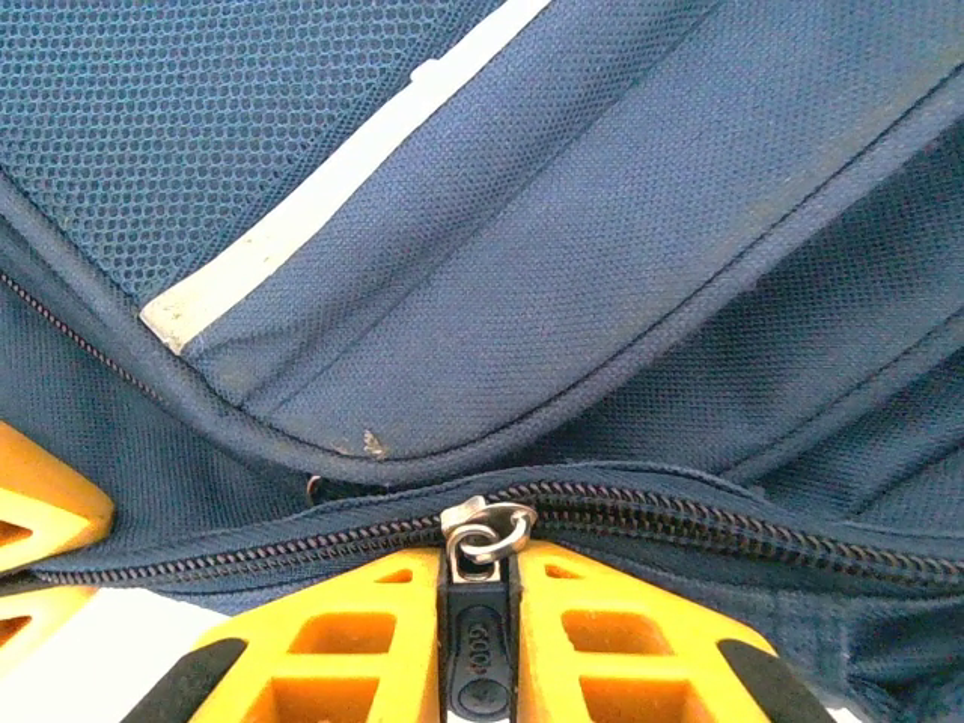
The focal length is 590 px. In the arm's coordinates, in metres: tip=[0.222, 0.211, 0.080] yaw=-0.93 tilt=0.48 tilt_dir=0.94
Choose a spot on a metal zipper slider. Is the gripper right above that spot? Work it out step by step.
Metal zipper slider: pixel (479, 591)
Going straight down, the gripper lands at: (490, 583)
Offset right in the image ≈ 0.001 m
Offset up in the image ≈ 0.007 m
Image right, in the arm's axes = (cos(yaw), sin(yaw)) = (cos(-0.93), sin(-0.93)) = (0.598, -0.802)
Image up, in the arm's axes = (-sin(yaw), cos(yaw)) = (0.802, 0.598)
Move = offset right × image right + offset up × image up = 0.001 × (0.598, -0.802) + 0.007 × (0.802, 0.598) = (0.006, 0.003) m
Goal = tip + move = (0.222, 0.211) + (0.006, 0.003) = (0.228, 0.214) m
Distance to move = √(0.006² + 0.003²) = 0.007 m
Lined up (within 0.02 m)? 0.007 < 0.02, so yes
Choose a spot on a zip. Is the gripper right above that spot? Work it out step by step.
Zip: pixel (570, 508)
Going straight down, the gripper lands at: (490, 583)
Offset right in the image ≈ 0.012 m
Offset up in the image ≈ 0.015 m
Image right, in the arm's axes = (cos(yaw), sin(yaw)) = (cos(-0.93), sin(-0.93)) = (0.598, -0.802)
Image up, in the arm's axes = (-sin(yaw), cos(yaw)) = (0.802, 0.598)
Move = offset right × image right + offset up × image up = 0.012 × (0.598, -0.802) + 0.015 × (0.802, 0.598) = (0.019, -0.001) m
Goal = tip + move = (0.222, 0.211) + (0.019, -0.001) = (0.241, 0.210) m
Distance to move = √(0.019² + (-0.001)²) = 0.019 m
Lined up (within 0.02 m)? 0.019 < 0.02, so yes
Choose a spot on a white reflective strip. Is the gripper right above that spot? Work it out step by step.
White reflective strip: pixel (196, 302)
Going straight down, the gripper lands at: (490, 583)
Offset right in the image ≈ -0.047 m
Offset up in the image ≈ 0.045 m
Image right, in the arm's axes = (cos(yaw), sin(yaw)) = (cos(-0.93), sin(-0.93)) = (0.598, -0.802)
Image up, in the arm's axes = (-sin(yaw), cos(yaw)) = (0.802, 0.598)
Move = offset right × image right + offset up × image up = -0.047 × (0.598, -0.802) + 0.045 × (0.802, 0.598) = (0.008, 0.065) m
Goal = tip + move = (0.222, 0.211) + (0.008, 0.065) = (0.230, 0.276) m
Distance to move = √(0.008² + 0.065²) = 0.065 m
Lined up (within 0.02 m)? 0.065 ≥ 0.02, so no
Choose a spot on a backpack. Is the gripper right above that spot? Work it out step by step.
Backpack: pixel (610, 267)
Going straight down, the gripper lands at: (490, 583)
Offset right in the image ≈ 0.018 m
Offset up in the image ≈ 0.049 m
Image right, in the arm's axes = (cos(yaw), sin(yaw)) = (cos(-0.93), sin(-0.93)) = (0.598, -0.802)
Image up, in the arm's axes = (-sin(yaw), cos(yaw)) = (0.802, 0.598)
Move = offset right × image right + offset up × image up = 0.018 × (0.598, -0.802) + 0.049 × (0.802, 0.598) = (0.050, 0.015) m
Goal = tip + move = (0.222, 0.211) + (0.050, 0.015) = (0.272, 0.226) m
Distance to move = √(0.050² + 0.015²) = 0.052 m
Lined up (within 0.02 m)? 0.052 ≥ 0.02, so no
